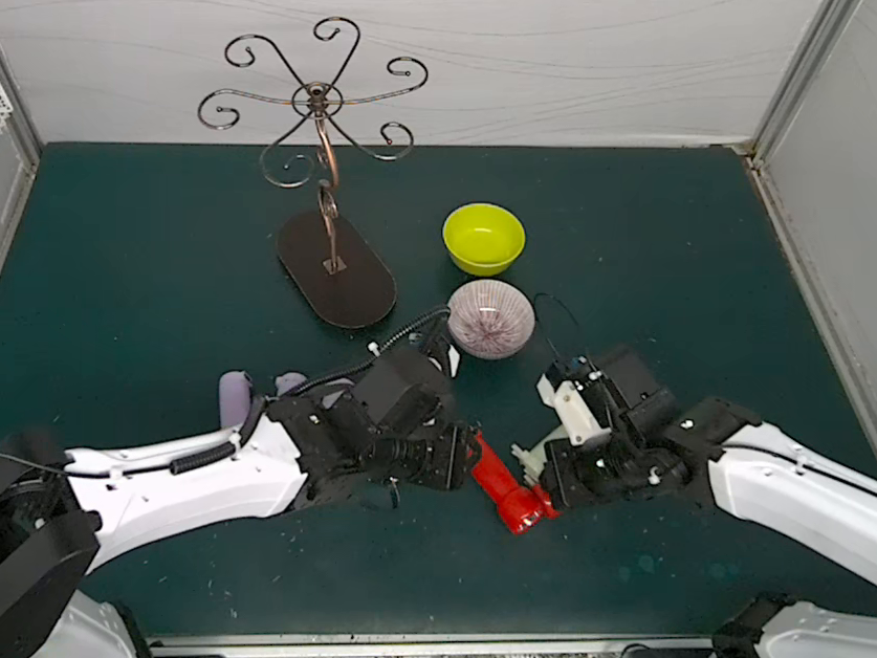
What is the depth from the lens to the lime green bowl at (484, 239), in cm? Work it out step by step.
Edge pixels: (444, 239), (524, 239)
Physical size ≈ 11.4 cm
Apparent size = 524 - 444 = 80 px
Focal length ≈ 770 px
Distance from the camera = focal length × physical size / apparent size = 770 × 11.4 / 80 = 109.7 cm
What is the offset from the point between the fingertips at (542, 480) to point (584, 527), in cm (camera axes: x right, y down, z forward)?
4.7, 5.2, -0.1
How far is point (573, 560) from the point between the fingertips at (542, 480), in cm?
9.2
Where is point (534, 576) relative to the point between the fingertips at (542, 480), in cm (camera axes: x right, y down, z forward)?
-1.4, 9.4, -3.0
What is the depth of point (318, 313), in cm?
102.3
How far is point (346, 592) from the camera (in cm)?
81.7
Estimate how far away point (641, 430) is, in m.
0.668
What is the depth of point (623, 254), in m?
1.111
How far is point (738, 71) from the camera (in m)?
1.176
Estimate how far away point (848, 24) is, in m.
1.059
